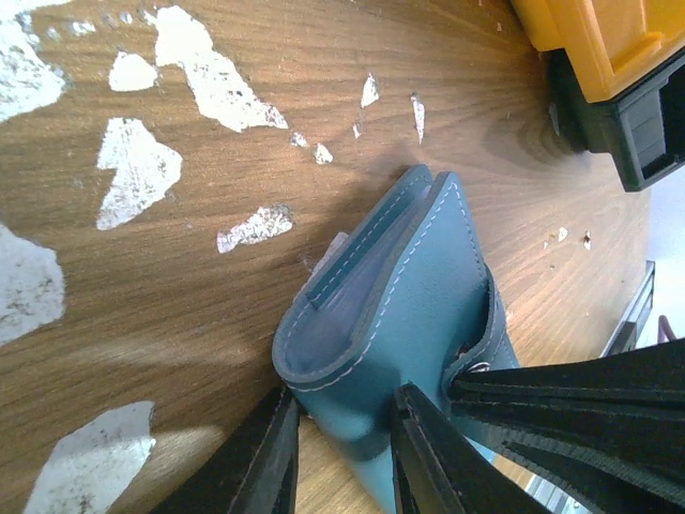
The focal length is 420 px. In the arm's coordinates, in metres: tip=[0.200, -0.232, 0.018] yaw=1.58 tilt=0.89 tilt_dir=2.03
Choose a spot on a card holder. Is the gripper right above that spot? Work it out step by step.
Card holder: pixel (402, 307)
Spot straight below the gripper: (344, 412)
Error right in the picture ≈ 0.010 m
Error up in the picture ≈ 0.024 m
Picture right, in the arm's axes = (cos(yaw), sin(yaw)) = (cos(1.58), sin(1.58)) = (-0.009, 1.000)
Picture up, in the arm's axes = (-sin(yaw), cos(yaw)) = (-1.000, -0.009)
Move = error right * picture right + error up * picture up = 0.010 * (-0.009, 1.000) + 0.024 * (-1.000, -0.009) = (-0.024, 0.010) m
New position = tip + move = (0.200, -0.232) + (-0.024, 0.010) = (0.176, -0.222) m
Distance to move = sqrt((-0.024)^2 + 0.010^2) = 0.026 m
Lined up (within 0.02 m)? 0.026 >= 0.02, so no
